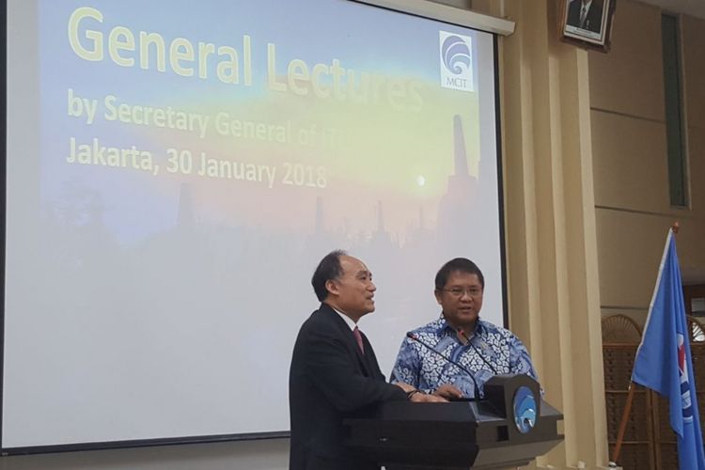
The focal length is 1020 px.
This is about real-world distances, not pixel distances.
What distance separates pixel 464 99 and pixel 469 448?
3.67 meters

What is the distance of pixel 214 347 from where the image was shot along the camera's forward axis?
4.56 meters

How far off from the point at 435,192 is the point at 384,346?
923mm

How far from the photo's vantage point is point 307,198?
196 inches

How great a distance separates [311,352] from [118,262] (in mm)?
1893

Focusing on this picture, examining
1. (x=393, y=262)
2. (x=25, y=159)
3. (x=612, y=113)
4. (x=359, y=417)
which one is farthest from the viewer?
(x=612, y=113)

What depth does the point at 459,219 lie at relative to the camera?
564 centimetres

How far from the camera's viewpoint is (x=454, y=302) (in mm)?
3188

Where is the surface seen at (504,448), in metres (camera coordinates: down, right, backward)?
(0.51, 0.36, -2.43)

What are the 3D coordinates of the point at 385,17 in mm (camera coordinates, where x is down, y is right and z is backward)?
(-1175, 180, -5484)

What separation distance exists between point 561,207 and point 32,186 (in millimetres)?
3173

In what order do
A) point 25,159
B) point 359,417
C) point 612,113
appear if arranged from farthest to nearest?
1. point 612,113
2. point 25,159
3. point 359,417

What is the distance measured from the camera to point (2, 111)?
4086 millimetres

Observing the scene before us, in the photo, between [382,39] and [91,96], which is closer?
[91,96]

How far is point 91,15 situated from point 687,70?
14.8 feet

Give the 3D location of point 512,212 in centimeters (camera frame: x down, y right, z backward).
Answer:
(-13, 95, -602)

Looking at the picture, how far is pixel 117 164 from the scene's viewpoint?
14.2ft

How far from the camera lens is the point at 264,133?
484 centimetres

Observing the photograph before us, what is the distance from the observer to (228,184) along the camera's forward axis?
185 inches

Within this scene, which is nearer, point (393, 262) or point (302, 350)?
point (302, 350)

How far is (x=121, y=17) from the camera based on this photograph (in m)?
4.44

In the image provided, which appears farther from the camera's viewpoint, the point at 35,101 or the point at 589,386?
the point at 589,386

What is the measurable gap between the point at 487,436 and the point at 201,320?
239 cm
